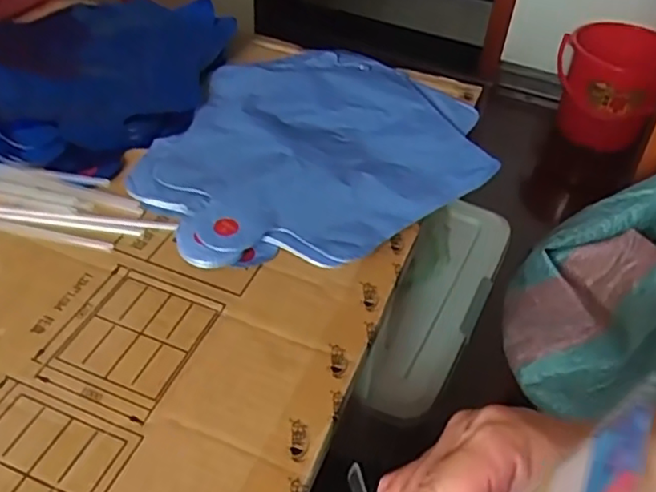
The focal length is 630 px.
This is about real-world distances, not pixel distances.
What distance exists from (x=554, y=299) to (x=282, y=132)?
1.084 ft

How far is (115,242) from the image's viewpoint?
0.393 meters

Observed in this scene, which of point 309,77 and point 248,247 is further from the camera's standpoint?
point 309,77

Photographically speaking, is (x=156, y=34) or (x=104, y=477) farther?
(x=156, y=34)

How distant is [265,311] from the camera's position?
36.6cm

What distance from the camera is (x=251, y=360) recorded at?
341 mm

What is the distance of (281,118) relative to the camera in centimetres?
50.3

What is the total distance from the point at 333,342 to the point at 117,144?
0.751 feet

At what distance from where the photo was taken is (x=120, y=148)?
18.13 inches

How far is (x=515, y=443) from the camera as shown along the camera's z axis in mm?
241

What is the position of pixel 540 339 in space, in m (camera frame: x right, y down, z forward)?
(0.222, 0.098, 0.660)

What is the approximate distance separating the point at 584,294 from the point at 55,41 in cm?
57.2

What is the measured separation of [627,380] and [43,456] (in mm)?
532

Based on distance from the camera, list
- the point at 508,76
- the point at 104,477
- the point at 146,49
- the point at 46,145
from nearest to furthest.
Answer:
the point at 104,477 → the point at 46,145 → the point at 146,49 → the point at 508,76

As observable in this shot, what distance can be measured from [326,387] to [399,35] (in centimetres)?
253.5

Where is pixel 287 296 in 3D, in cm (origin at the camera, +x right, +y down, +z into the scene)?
(-2.4, 3.0, 37.5)

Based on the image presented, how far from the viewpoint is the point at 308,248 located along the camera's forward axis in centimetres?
39.4

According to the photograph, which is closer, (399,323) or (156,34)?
(156,34)

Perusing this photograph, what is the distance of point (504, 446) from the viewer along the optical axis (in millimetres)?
240

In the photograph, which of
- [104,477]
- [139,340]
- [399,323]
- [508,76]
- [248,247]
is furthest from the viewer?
[508,76]

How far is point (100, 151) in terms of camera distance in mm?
451

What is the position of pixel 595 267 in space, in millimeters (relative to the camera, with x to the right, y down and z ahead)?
(269, 21, 635)

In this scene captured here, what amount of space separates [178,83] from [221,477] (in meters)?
0.331
